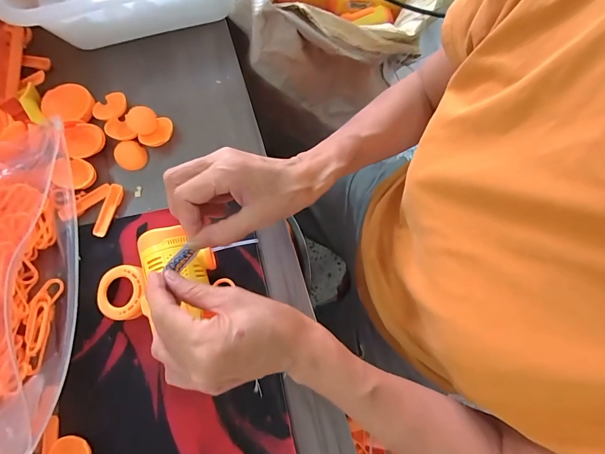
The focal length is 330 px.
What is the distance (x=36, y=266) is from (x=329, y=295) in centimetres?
80.9

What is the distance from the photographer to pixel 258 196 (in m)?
0.251

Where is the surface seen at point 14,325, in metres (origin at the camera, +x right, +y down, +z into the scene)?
(-0.299, 0.103, 0.341)

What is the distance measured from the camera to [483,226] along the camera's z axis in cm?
21.2

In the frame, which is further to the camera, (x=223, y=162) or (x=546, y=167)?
(x=223, y=162)

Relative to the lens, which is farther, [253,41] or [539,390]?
[253,41]

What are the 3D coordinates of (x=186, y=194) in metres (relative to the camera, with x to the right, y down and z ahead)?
(-0.084, -0.023, 0.239)

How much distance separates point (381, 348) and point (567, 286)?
400 mm

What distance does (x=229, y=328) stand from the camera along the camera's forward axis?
21.7 centimetres

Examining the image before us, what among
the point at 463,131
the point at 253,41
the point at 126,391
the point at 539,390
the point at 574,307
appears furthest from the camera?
the point at 253,41

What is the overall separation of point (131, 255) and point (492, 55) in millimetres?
383

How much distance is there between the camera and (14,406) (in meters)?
0.312

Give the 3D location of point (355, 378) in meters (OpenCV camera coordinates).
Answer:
(0.040, 0.116, 0.250)

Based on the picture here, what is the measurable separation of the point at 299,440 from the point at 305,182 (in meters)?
0.255

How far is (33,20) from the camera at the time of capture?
35.4 centimetres

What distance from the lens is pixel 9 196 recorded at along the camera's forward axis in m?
0.359

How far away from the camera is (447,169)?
9.43 inches

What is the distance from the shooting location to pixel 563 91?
165mm

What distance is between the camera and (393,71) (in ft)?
1.671

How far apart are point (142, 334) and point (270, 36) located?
0.363 meters

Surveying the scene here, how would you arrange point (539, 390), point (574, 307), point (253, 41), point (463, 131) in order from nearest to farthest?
point (574, 307), point (539, 390), point (463, 131), point (253, 41)

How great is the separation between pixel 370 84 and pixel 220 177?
337 mm
